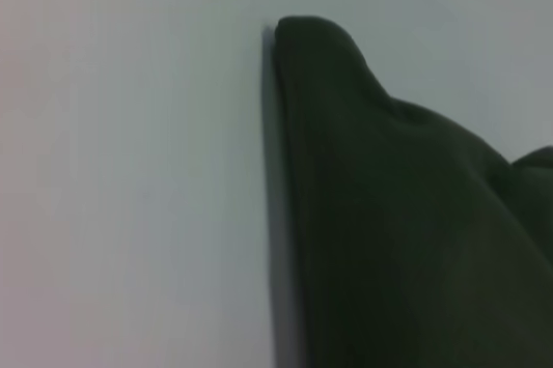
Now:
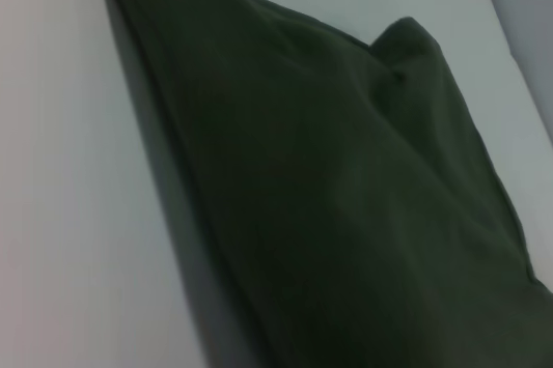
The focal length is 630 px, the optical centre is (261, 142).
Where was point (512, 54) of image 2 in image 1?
out of view
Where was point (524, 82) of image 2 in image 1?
out of view
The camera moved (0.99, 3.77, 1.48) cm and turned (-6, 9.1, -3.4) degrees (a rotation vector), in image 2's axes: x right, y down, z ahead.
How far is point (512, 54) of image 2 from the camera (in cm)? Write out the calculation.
In image 1: out of view, so can't triangulate
Depth ≈ 91.0 cm
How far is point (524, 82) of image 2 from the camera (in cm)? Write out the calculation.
In image 1: out of view, so can't triangulate
Depth ≈ 86.8 cm
